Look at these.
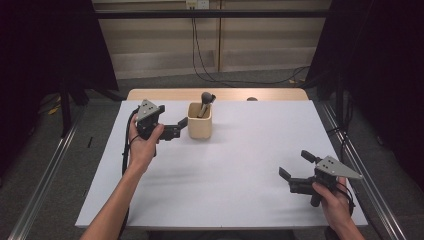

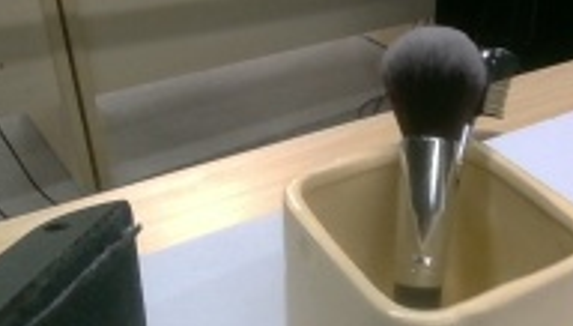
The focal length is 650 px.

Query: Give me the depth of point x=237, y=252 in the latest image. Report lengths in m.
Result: Somewhere near 0.35 meters.
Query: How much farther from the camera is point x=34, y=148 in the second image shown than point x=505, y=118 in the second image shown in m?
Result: Close to 1.04 meters.
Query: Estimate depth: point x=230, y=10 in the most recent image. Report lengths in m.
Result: It's roughly 1.56 meters from the lens.
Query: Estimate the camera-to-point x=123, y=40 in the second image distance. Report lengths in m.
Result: The camera is 1.46 meters from point x=123, y=40 in the second image.
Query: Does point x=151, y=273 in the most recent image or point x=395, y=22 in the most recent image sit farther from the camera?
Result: I'd go with point x=395, y=22 in the most recent image.
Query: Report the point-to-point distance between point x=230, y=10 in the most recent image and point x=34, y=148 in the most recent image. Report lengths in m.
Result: Estimated: 0.55 meters.
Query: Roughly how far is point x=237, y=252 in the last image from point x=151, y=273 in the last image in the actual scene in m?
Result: The distance is about 0.04 meters.
